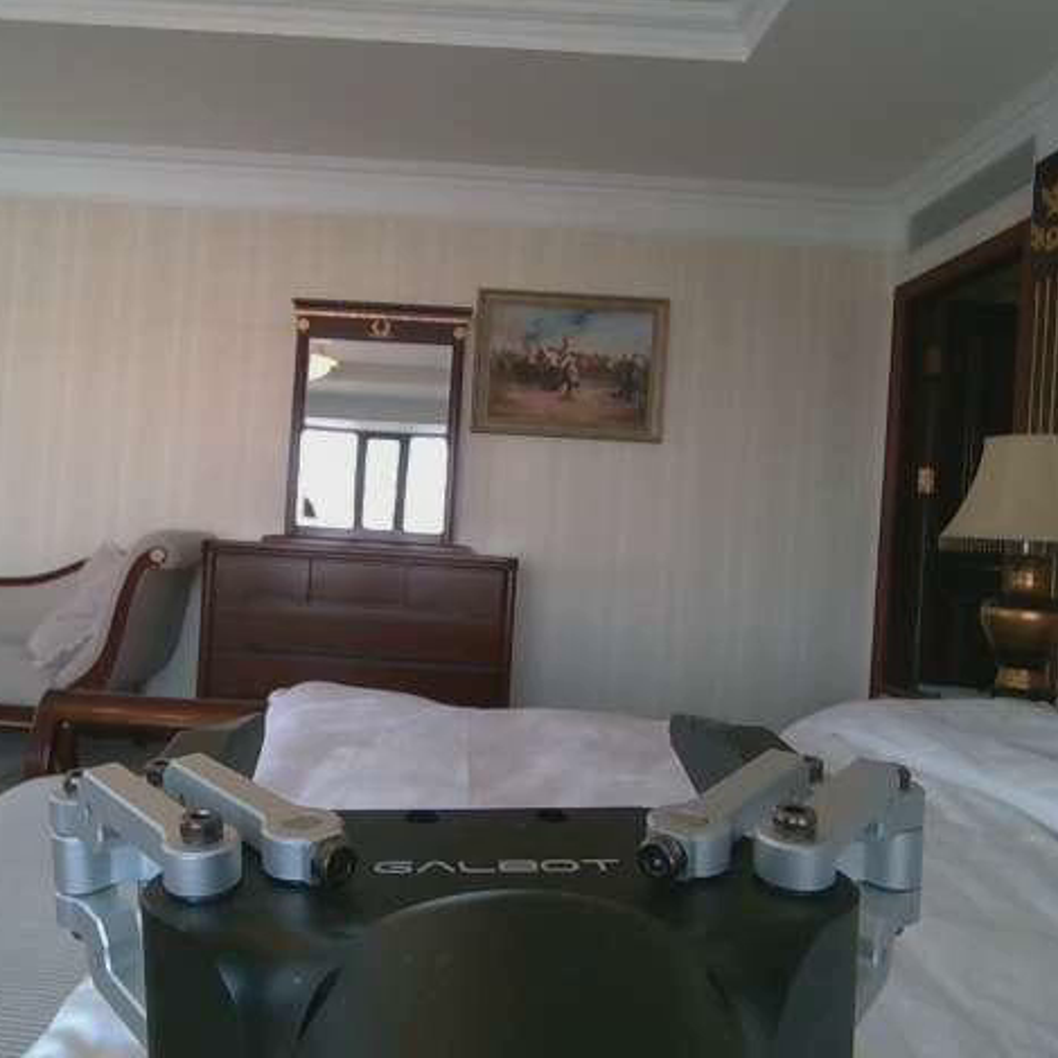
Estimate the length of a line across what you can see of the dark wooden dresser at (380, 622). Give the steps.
True size ≈ 109.8 cm
Edges: (200, 617), (509, 627)
Size in pixels = √((509 - 200)² + (627 - 617)²) = 309 px
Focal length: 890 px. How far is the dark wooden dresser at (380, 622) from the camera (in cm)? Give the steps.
Distance = focal length · true size / size in pixels = 890 · 109.8 / 309 = 316.3 cm
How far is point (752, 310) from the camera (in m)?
3.623
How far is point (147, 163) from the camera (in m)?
3.602
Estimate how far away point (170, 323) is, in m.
3.613
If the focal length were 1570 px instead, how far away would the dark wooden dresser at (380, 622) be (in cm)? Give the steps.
Distance = focal length · true size / size in pixels = 1570 · 109.8 / 309 = 557.9 cm
